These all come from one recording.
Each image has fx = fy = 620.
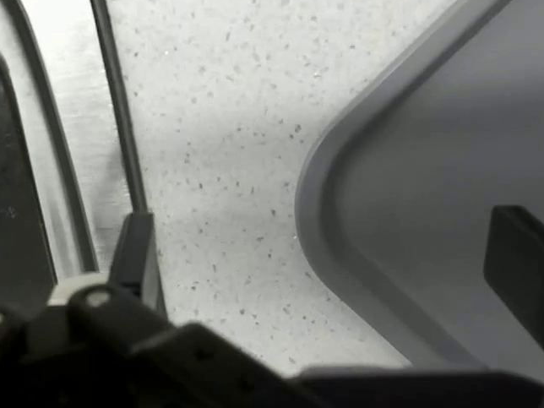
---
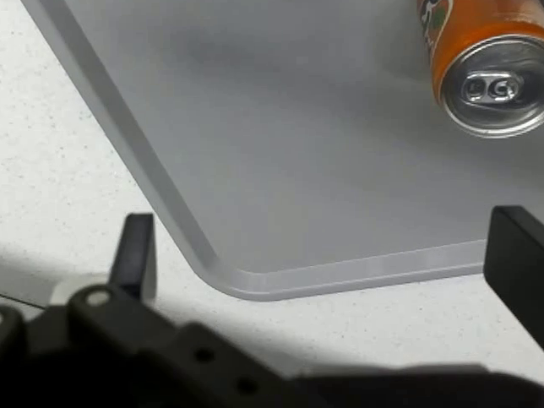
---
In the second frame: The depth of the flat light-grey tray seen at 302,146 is forty-five centimetres.
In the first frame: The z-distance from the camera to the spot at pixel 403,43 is twenty-seven centimetres.
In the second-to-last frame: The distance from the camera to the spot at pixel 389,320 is thirty centimetres.
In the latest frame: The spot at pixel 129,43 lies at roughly forty centimetres from the camera.
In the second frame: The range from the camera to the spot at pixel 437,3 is thirty-two centimetres.
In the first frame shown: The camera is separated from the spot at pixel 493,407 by nine centimetres.
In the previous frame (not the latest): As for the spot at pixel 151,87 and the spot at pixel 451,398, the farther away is the spot at pixel 151,87.
